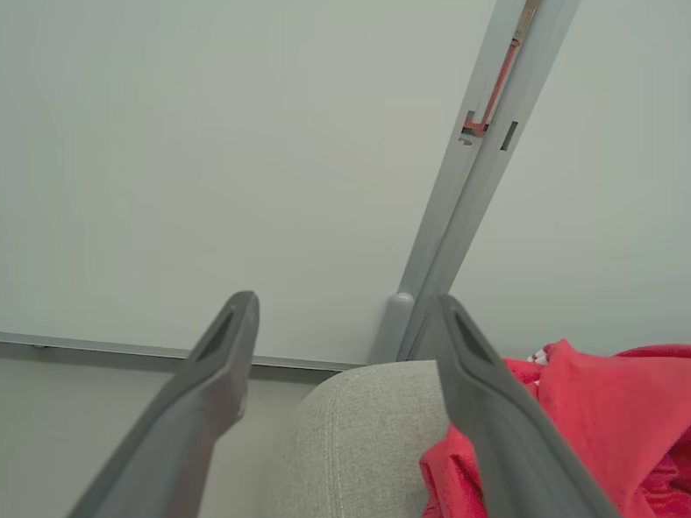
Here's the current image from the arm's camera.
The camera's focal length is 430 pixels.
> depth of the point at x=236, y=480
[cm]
About 58.1 centimetres.
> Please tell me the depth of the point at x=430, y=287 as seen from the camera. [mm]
Depth: 635 millimetres.
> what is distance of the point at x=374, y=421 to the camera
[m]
Around 0.309 metres.
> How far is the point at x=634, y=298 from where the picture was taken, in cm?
The depth is 67.8 centimetres.
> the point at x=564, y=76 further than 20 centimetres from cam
Yes.
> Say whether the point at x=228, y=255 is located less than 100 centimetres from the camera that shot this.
Yes.
